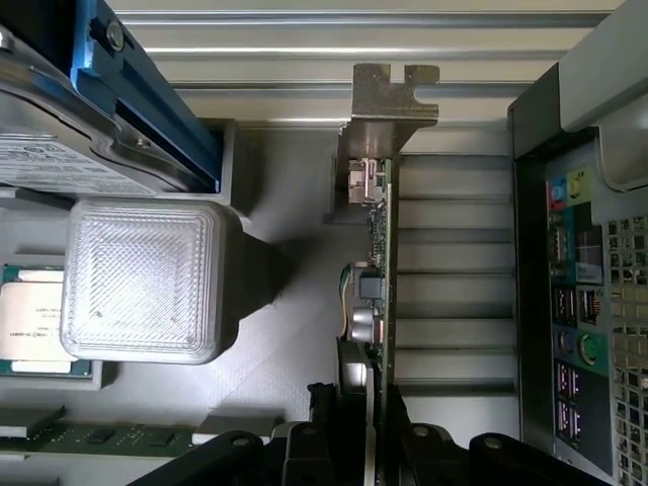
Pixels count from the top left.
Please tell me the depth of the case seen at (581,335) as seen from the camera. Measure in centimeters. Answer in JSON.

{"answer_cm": 16.9}

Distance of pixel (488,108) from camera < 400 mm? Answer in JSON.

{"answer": true}

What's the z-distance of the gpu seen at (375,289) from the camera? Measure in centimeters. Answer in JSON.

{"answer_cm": 13.1}

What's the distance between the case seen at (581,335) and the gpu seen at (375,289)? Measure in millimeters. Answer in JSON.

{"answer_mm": 104}

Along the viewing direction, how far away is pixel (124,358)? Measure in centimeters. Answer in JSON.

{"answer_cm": 6.6}

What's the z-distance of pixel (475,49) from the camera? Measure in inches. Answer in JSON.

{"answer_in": 8.6}

